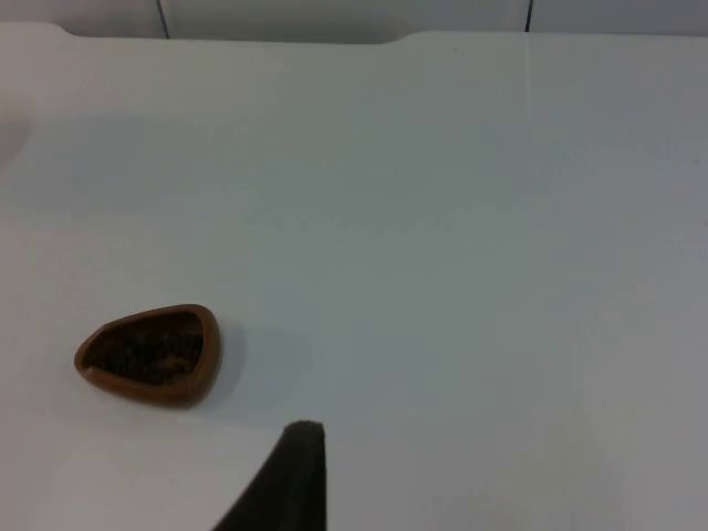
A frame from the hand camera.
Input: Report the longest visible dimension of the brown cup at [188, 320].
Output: 0.097 meters
